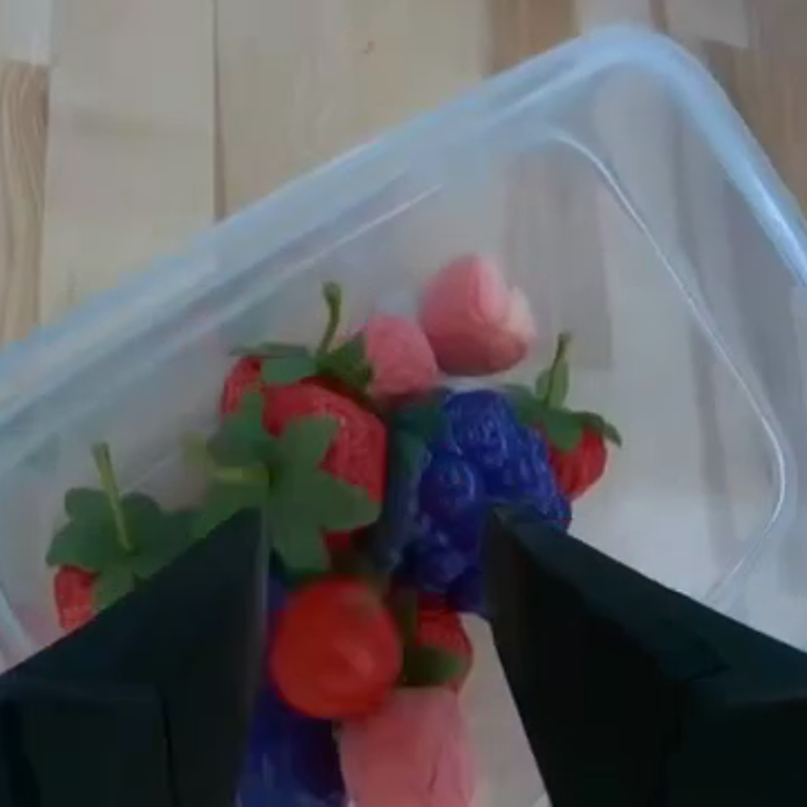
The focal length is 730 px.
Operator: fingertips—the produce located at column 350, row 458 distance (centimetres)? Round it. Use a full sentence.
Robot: The Euclidean distance from the gripper fingertips to the produce located at column 350, row 458 is 3 centimetres.
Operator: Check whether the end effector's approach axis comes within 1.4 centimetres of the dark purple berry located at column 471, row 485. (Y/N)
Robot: N
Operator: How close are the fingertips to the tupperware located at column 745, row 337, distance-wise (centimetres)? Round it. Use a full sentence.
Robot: The gap from the gripper tips to the tupperware located at column 745, row 337 is around 21 centimetres.
